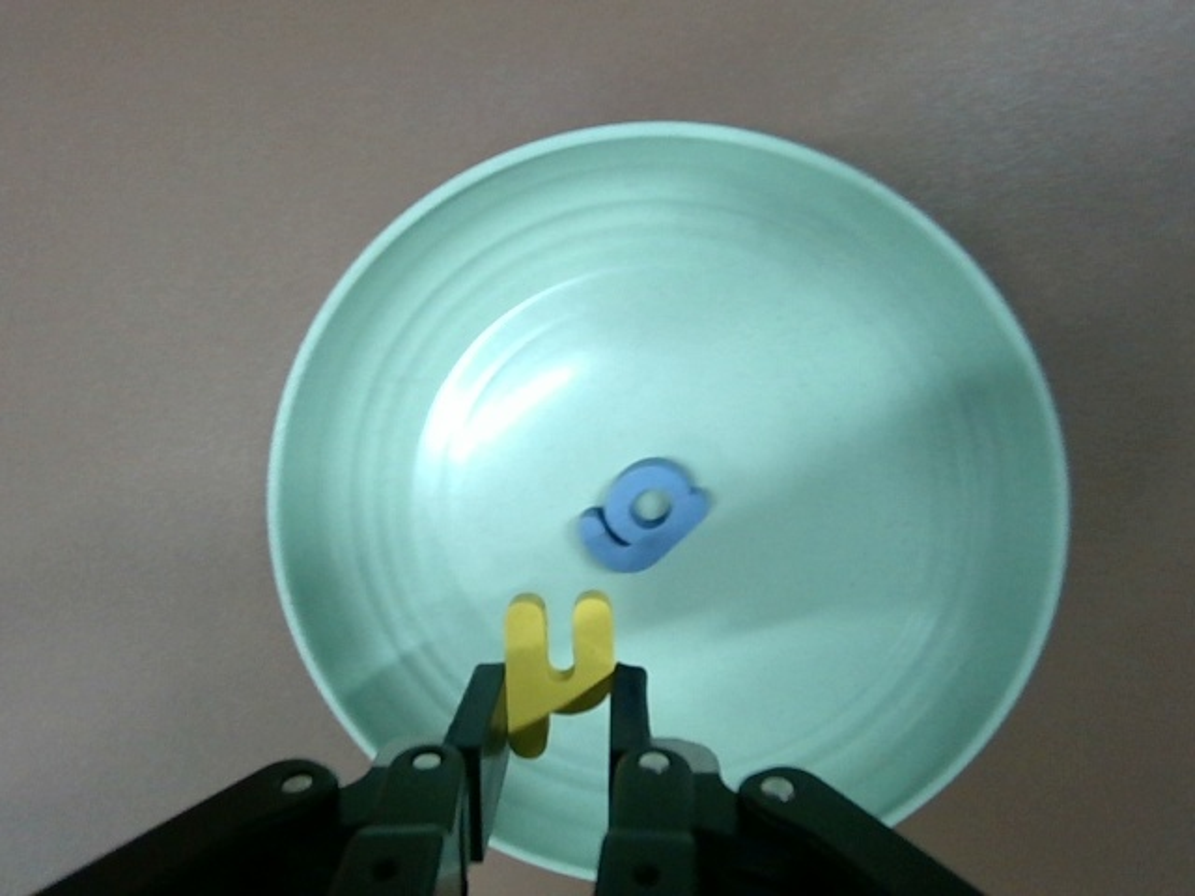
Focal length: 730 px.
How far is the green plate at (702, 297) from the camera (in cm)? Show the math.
Real size ≈ 19.3 cm
Edge pixels: (282, 404), (1066, 509)
Size in the image = sqrt((1066 - 282)^2 + (509 - 404)^2) = 791 px
Distance from the camera = focal length * real size / size in the image = 730 * 19.3 / 791 = 17.8 cm
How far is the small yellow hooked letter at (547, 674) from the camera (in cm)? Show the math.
Real size ≈ 2.1 cm
Edge pixels: (506, 674), (611, 674)
Size in the image = 611 - 506 = 105 px
Distance from the camera = focal length * real size / size in the image = 730 * 2.1 / 105 = 14.6 cm
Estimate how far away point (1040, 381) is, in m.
0.163
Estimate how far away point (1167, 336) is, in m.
0.186
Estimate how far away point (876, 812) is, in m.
0.191
